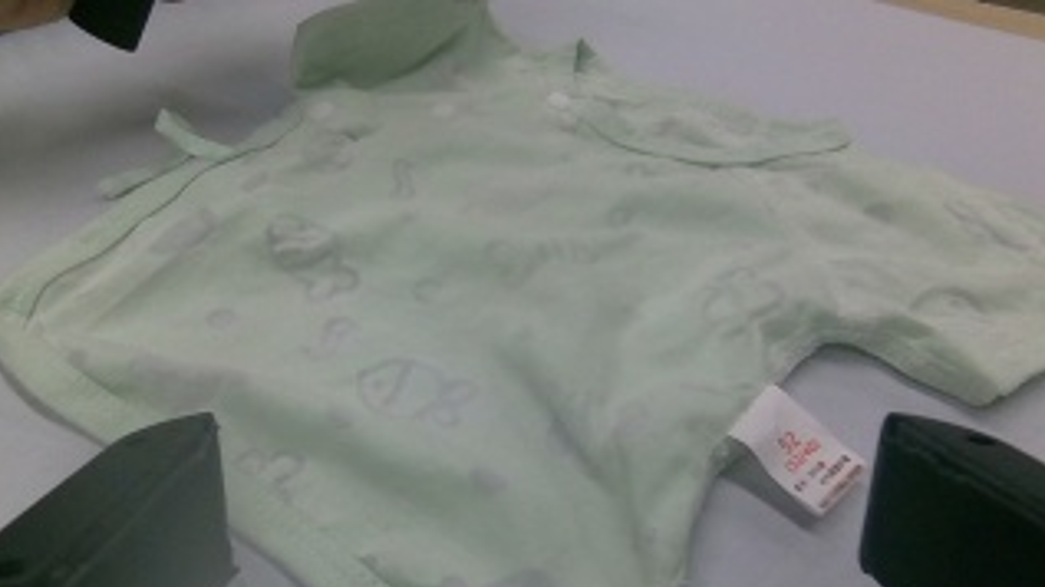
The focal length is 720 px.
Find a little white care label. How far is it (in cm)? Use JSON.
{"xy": [809, 460], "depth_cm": 15.9}
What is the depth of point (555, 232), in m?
0.217
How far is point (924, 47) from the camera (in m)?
0.319
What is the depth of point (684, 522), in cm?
14.6
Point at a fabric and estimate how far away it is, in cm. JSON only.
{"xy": [479, 288], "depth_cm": 20.3}
